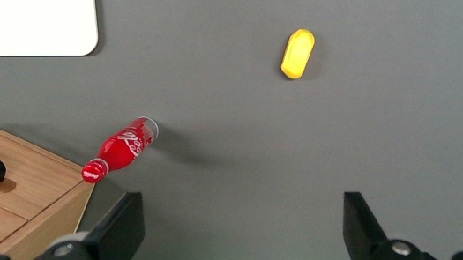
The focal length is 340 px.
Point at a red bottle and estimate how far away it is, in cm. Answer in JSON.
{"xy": [126, 144], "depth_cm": 52.3}
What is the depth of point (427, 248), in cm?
65.9
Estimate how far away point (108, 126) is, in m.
0.634
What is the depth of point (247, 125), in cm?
62.5
